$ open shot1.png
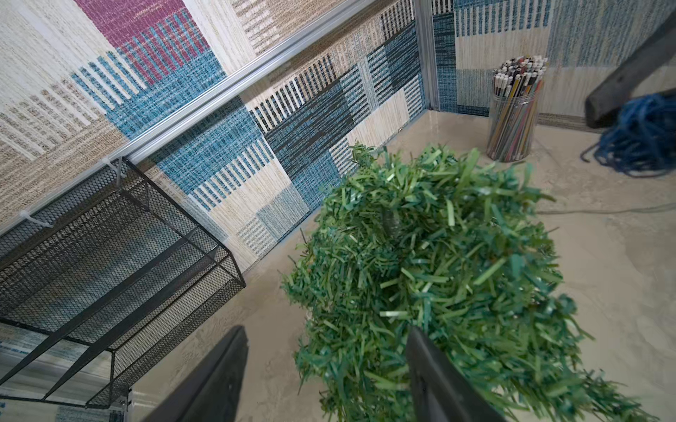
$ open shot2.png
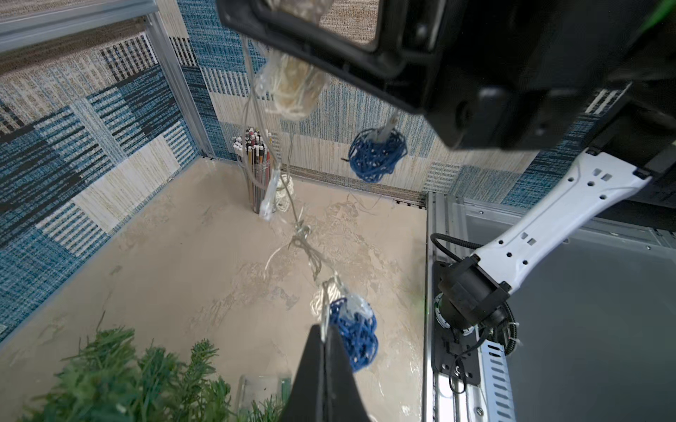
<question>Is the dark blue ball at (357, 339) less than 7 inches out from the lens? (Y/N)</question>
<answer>Y</answer>
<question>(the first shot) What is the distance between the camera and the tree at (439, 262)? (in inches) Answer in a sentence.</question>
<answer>That's 5.0 inches.</answer>
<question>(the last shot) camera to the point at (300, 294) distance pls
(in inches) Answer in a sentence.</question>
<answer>It's 18.7 inches away.</answer>
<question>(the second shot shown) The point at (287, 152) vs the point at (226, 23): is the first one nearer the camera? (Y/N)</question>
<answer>N</answer>
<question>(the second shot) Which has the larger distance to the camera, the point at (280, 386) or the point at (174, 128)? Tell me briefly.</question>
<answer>the point at (174, 128)</answer>
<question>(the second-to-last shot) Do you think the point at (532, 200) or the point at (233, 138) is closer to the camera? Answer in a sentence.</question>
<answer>The point at (532, 200) is closer.</answer>
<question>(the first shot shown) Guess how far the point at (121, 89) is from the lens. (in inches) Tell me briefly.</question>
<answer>Somewhere near 15.7 inches.</answer>
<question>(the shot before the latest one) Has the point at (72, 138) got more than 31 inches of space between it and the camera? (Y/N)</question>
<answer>N</answer>
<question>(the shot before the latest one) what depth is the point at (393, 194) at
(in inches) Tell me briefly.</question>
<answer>Depth: 5.1 inches.</answer>
